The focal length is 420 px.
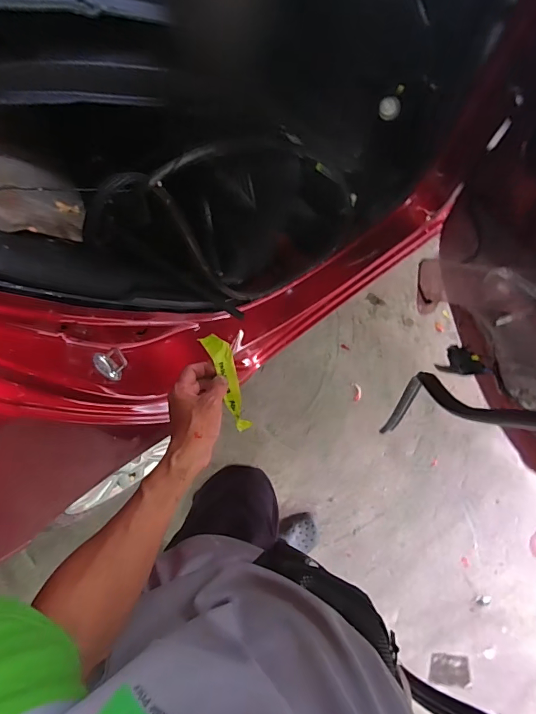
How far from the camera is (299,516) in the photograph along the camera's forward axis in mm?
1262

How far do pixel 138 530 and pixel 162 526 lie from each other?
3.4 cm

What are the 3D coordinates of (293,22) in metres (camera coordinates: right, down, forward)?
(0.055, -0.819, 1.088)

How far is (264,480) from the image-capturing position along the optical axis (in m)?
0.83

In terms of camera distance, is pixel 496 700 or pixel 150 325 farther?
pixel 496 700

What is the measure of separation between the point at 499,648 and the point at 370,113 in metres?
1.55

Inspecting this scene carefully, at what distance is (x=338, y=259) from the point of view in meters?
1.11

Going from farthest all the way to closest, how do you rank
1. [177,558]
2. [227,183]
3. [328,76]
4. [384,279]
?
[384,279], [328,76], [227,183], [177,558]

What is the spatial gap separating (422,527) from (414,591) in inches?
7.35

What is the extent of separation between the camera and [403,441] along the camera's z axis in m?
1.36

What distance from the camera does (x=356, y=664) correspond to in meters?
0.35

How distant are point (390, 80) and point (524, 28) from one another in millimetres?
374

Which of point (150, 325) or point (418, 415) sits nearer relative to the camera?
point (150, 325)

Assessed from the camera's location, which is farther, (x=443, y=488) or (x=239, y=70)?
(x=443, y=488)

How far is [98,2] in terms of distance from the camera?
0.57 meters

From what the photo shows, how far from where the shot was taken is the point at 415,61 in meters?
0.97

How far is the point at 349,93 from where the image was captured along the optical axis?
1136 millimetres

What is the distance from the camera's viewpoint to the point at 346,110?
3.812 ft

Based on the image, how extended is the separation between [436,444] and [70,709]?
1.32 m

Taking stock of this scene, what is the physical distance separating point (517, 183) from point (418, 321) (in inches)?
28.69

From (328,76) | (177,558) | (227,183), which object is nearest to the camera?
(177,558)

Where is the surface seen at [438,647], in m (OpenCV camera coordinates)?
(0.508, 0.878, 1.247)

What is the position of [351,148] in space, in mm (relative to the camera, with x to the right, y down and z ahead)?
(223, -570, 1211)
